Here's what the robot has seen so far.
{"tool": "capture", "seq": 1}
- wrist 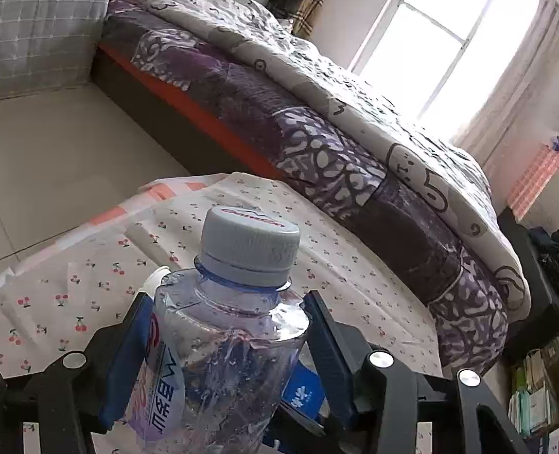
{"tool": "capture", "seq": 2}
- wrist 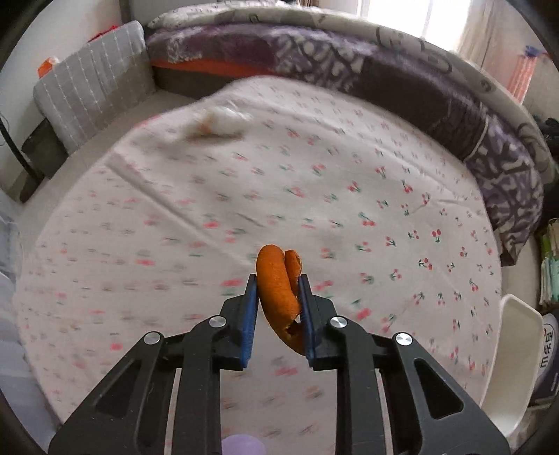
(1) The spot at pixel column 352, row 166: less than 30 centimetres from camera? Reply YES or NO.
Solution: YES.
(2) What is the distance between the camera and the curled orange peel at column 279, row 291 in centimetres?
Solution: 10.4 centimetres.
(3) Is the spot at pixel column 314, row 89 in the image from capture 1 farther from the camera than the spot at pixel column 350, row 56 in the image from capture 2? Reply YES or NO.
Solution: YES.
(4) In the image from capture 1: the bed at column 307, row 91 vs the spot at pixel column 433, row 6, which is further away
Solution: The spot at pixel column 433, row 6.
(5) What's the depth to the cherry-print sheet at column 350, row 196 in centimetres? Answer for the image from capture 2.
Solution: 21.3 centimetres.
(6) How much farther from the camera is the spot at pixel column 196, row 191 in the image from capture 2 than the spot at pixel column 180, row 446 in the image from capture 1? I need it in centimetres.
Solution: 12.1 centimetres.
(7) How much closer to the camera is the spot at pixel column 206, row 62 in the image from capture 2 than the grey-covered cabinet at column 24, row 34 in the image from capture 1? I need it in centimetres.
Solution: 10.6 centimetres.
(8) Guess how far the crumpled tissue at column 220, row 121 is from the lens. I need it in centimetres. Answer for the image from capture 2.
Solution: 23.8 centimetres.
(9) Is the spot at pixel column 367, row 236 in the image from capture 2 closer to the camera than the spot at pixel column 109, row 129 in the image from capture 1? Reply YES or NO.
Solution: YES.
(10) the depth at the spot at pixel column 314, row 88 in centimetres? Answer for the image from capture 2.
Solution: 33.7 centimetres.
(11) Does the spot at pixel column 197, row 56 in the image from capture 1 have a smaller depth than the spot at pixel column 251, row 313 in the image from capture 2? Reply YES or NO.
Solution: NO.
